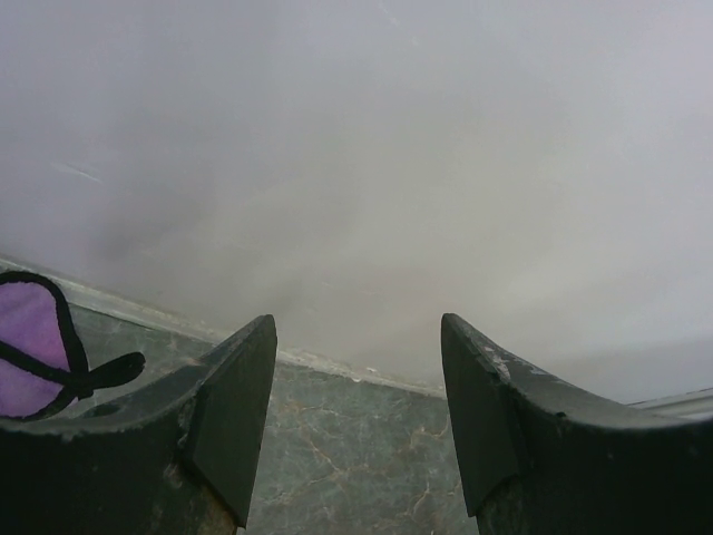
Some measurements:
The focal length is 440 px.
the spot at (59, 58) depth value (centimeters): 17.6
distance camera to the spot at (439, 165) (centimeters): 22.4
estimated 3D distance, the purple cloth seen at (35, 346) to the spot at (628, 169) (centimeters): 37.5
